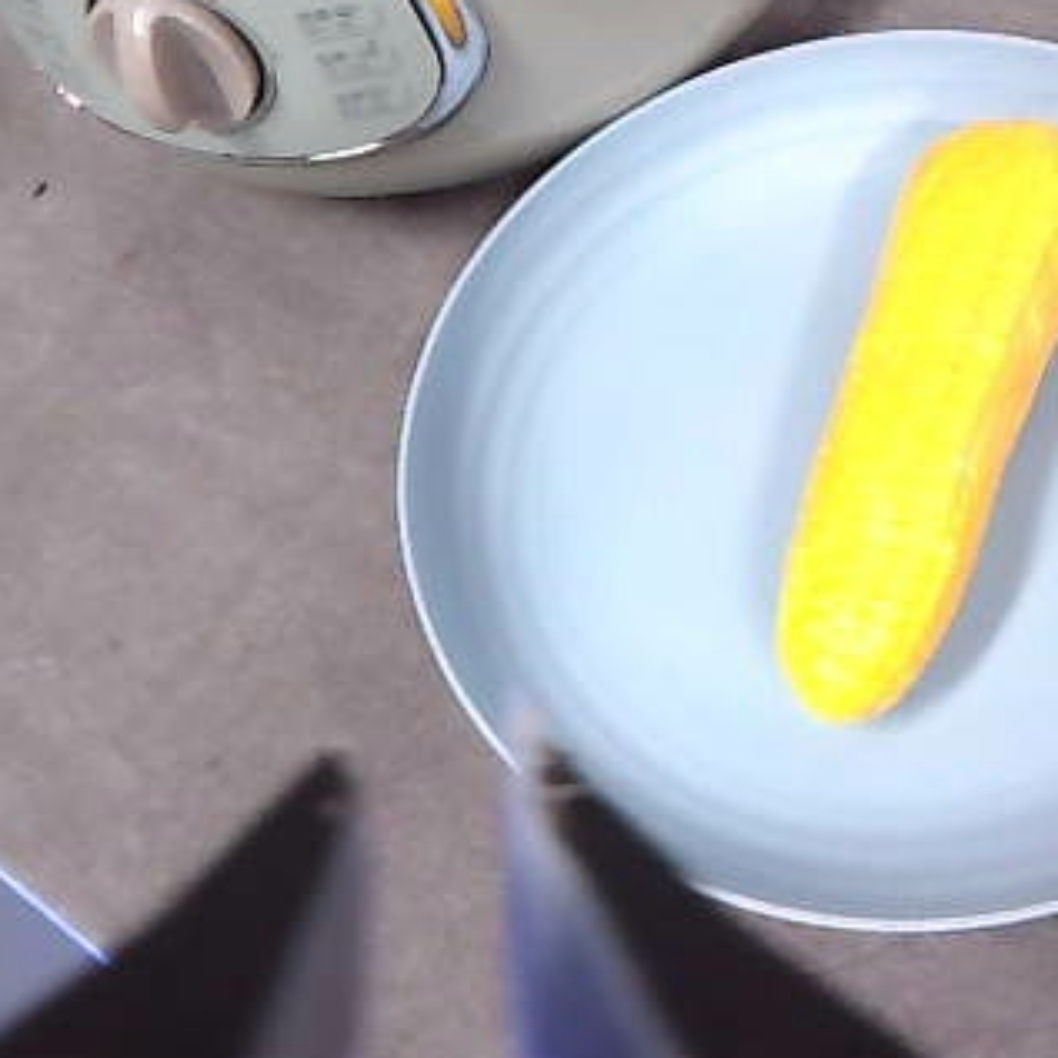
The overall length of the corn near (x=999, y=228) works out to 13 cm.
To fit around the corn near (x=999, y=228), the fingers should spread 3 cm.
